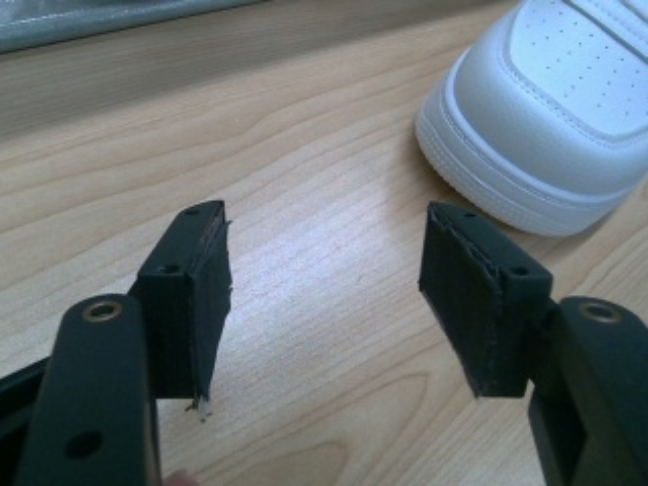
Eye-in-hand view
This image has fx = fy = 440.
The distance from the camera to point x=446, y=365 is 0.164 m.
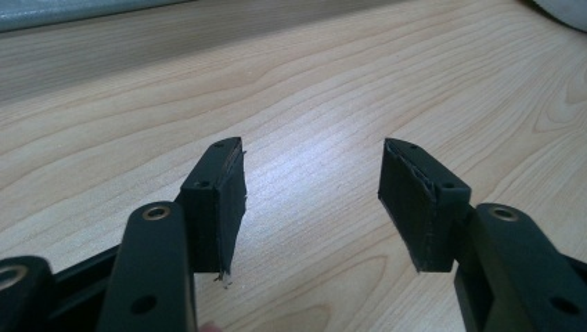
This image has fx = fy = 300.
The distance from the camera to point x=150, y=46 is 0.172 m.
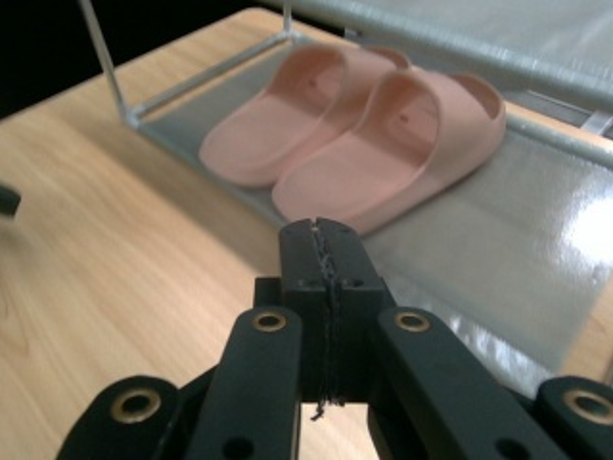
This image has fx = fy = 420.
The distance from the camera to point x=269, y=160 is 0.362 m.
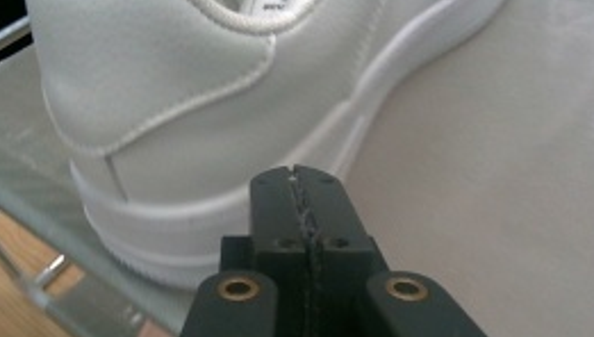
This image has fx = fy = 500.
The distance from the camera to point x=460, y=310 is 0.068 m.
